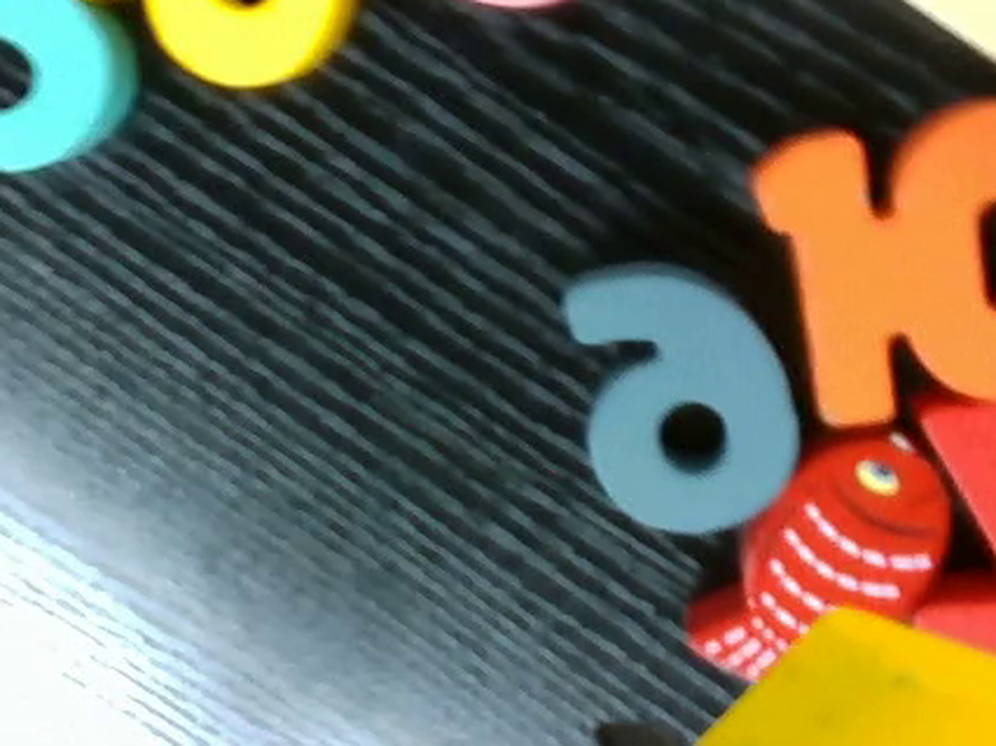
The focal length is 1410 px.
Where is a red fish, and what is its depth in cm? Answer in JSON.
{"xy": [854, 534], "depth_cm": 19.5}
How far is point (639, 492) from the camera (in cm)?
20.0
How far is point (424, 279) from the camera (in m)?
0.207
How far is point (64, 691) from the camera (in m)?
0.241
